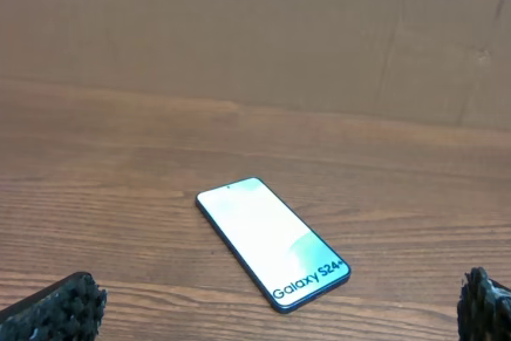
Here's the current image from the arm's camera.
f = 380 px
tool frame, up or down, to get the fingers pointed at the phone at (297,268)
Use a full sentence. In the gripper frame, pointing straight at the phone at (297,268) requires the gripper to move down.
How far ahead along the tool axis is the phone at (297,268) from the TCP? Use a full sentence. The forward distance from the fingertips along the gripper's axis to the phone at (297,268) is 17.0 cm.
